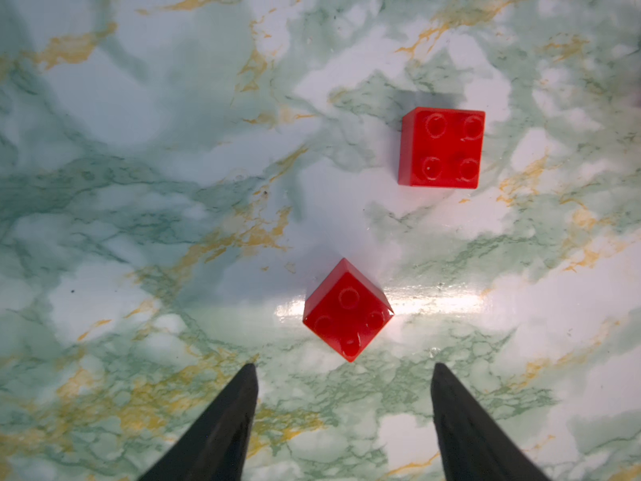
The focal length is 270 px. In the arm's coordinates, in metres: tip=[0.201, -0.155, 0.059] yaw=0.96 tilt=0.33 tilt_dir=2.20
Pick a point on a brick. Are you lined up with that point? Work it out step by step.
Brick: pixel (348, 310)
Spot straight below the gripper: (331, 334)
Error right in the image ≈ 0.008 m
Error up in the image ≈ 0.010 m
Image right, in the arm's axes = (cos(yaw), sin(yaw)) = (cos(0.96), sin(0.96)) = (0.574, 0.819)
Image up, in the arm's axes = (-sin(yaw), cos(yaw)) = (-0.819, 0.574)
Move = error right × image right + error up × image up = 0.008 × (0.574, 0.819) + 0.010 × (-0.819, 0.574) = (-0.004, 0.012) m
Target = tip + move = (0.201, -0.155) + (-0.004, 0.012) = (0.197, -0.143) m
Distance to move = √((-0.004)² + 0.012²) = 0.013 m
Lined up (within 0.02 m)? 0.013 < 0.02, so yes
